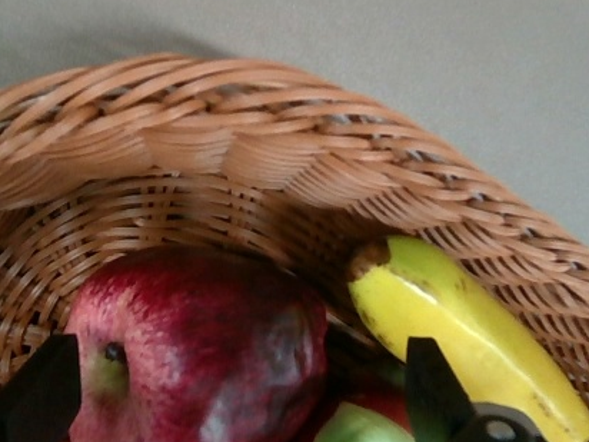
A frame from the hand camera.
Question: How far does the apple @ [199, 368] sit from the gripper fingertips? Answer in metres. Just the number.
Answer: 0.03

